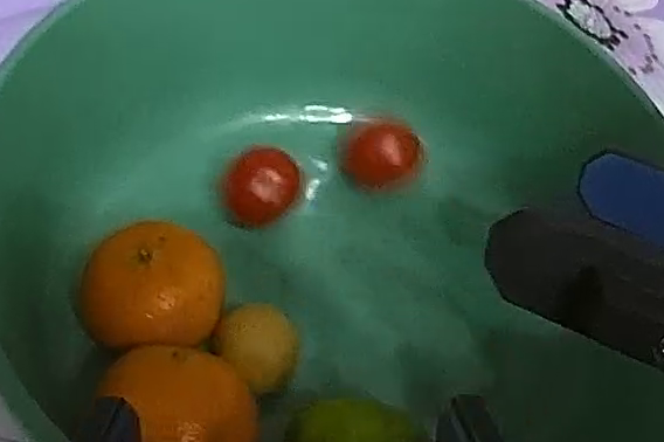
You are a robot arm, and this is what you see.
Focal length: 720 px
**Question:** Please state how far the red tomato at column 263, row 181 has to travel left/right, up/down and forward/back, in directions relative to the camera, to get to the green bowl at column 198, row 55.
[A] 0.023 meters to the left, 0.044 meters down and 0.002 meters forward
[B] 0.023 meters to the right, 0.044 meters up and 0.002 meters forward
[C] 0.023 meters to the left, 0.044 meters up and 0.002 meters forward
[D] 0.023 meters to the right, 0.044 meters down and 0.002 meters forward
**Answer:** C

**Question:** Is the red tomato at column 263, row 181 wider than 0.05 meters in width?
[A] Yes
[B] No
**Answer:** B

